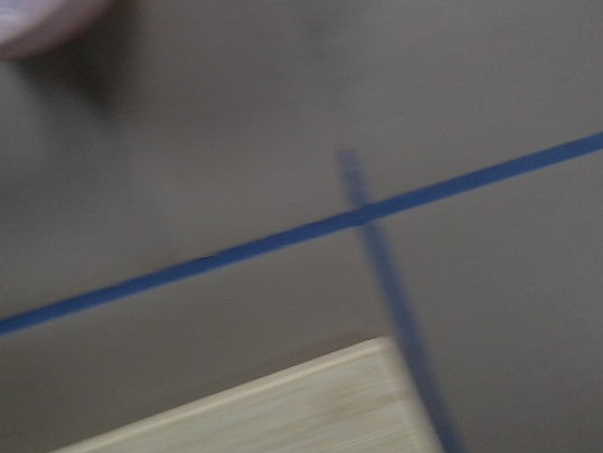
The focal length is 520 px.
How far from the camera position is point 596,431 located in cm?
31.9

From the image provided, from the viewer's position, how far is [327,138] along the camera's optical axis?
312mm

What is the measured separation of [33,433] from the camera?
1.076 feet

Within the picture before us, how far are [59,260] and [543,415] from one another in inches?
12.23

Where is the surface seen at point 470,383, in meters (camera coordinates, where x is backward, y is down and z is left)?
(-0.318, 0.095, -0.102)

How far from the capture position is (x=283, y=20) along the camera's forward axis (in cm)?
30.7

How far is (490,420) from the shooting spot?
319 millimetres

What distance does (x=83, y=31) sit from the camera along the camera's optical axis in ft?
1.014

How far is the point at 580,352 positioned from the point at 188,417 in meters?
0.239

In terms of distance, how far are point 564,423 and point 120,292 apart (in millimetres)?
283

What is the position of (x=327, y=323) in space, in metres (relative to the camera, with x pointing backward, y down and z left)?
(-0.320, 0.060, -0.016)

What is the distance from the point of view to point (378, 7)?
30.5 centimetres

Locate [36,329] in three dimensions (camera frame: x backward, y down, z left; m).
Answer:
(-0.324, 0.064, 0.165)

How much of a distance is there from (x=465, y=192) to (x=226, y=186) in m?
0.144

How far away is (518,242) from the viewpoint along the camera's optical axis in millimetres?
314

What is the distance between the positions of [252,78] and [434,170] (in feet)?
0.401

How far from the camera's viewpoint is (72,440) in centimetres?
32.8

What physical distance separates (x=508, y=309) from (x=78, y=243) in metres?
0.265
